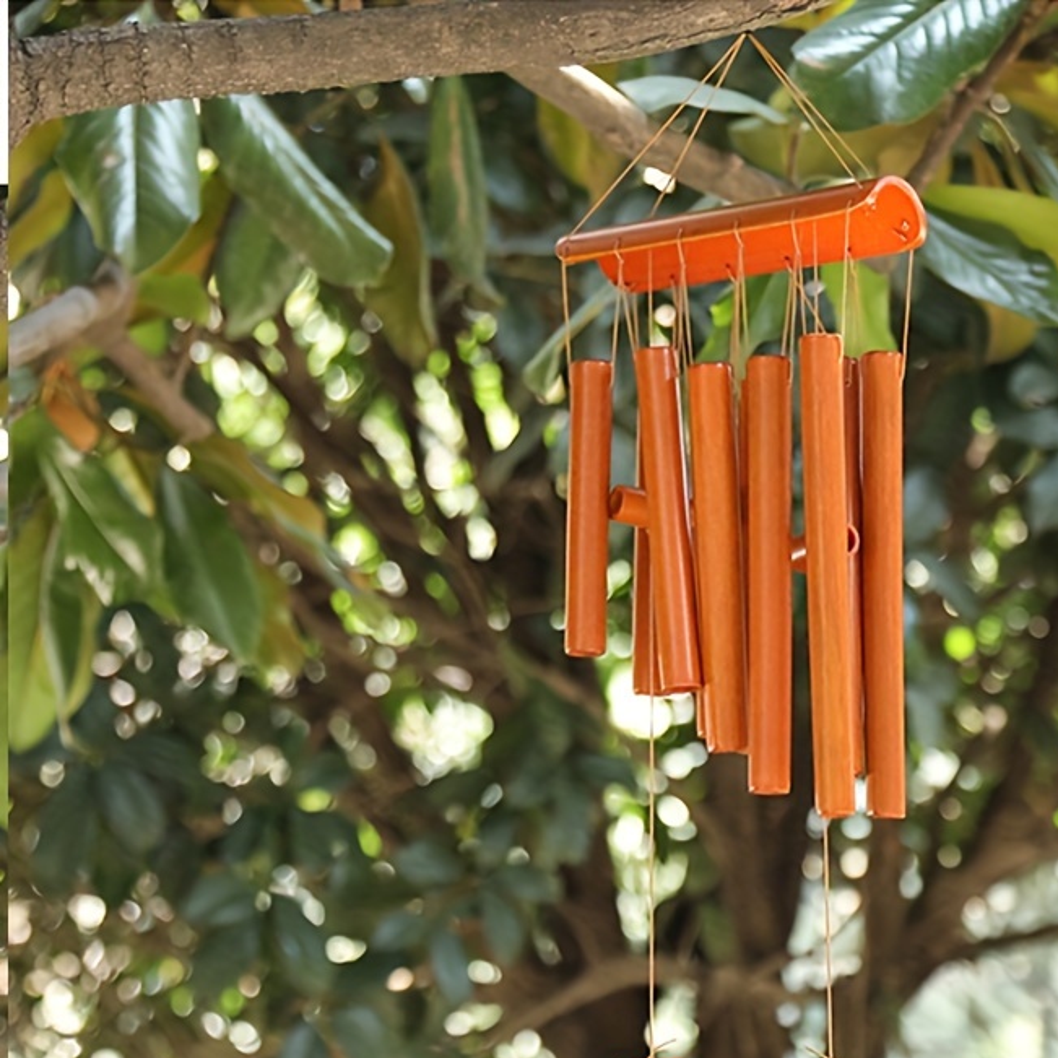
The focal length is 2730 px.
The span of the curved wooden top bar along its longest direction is 0.6 ft.
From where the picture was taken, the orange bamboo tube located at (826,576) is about 4.3 ft away.
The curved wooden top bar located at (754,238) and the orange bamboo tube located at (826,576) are 0.6 ft apart.
